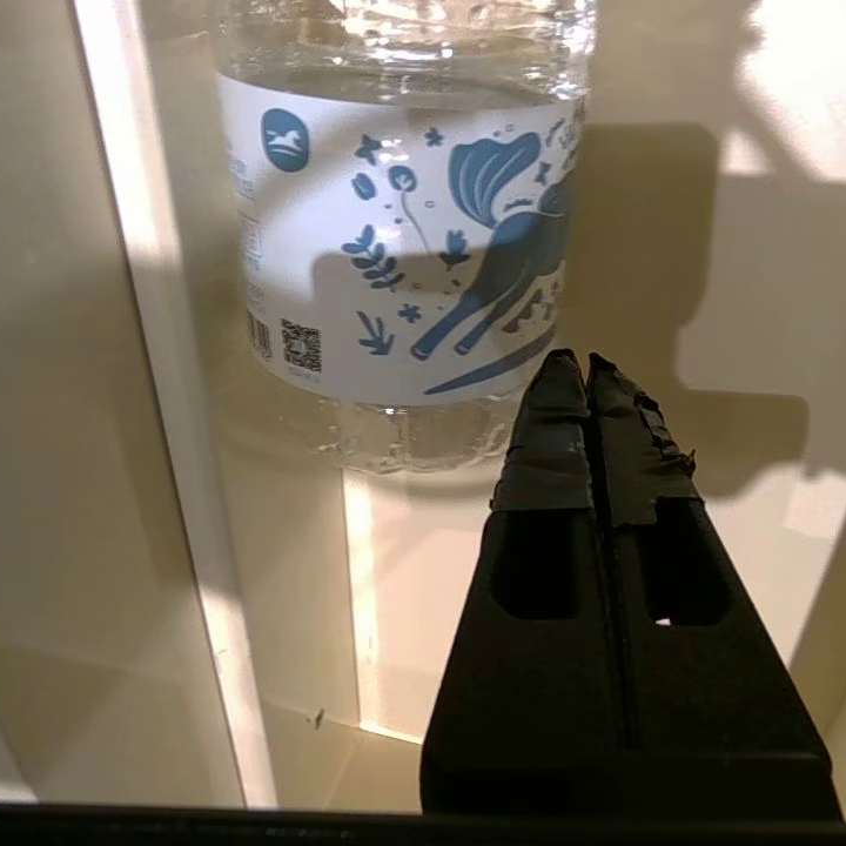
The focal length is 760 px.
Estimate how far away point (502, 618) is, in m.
0.08
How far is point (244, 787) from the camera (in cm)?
23.6
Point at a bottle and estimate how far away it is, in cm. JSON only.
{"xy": [402, 101], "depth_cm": 12.1}
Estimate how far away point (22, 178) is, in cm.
11.8
